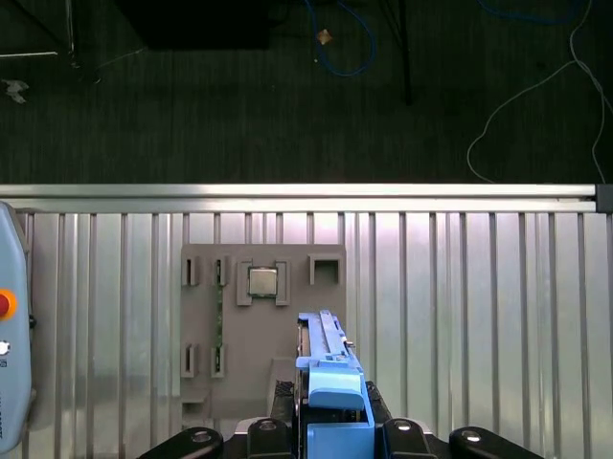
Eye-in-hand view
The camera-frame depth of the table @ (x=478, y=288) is 19.3 in.
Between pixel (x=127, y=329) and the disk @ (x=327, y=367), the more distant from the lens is pixel (x=127, y=329).
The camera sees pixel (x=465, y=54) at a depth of 53.0 in.
